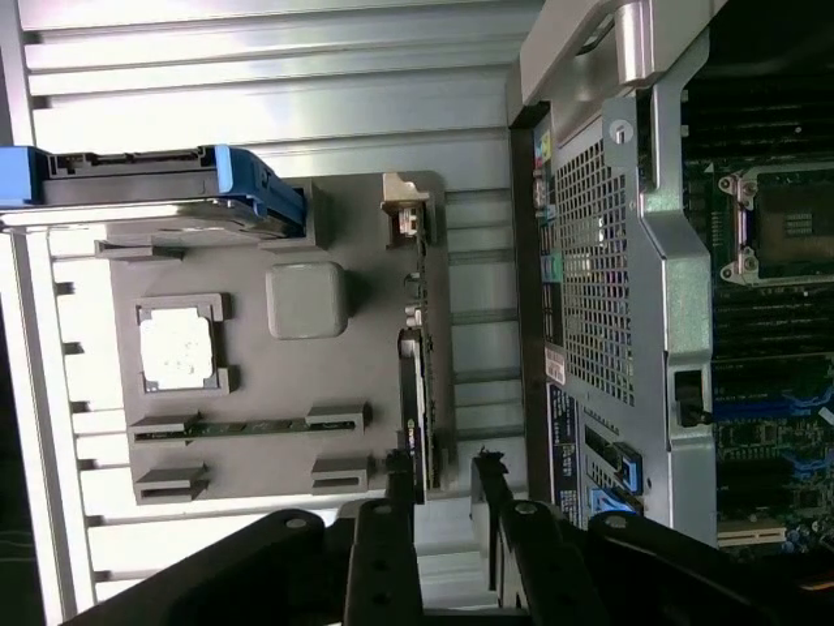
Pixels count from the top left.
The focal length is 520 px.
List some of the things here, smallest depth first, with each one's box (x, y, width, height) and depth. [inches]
- metal computer case: [511, 34, 204, 509], 8.0 in
- CPU processor: [137, 295, 94, 99], 12.6 in

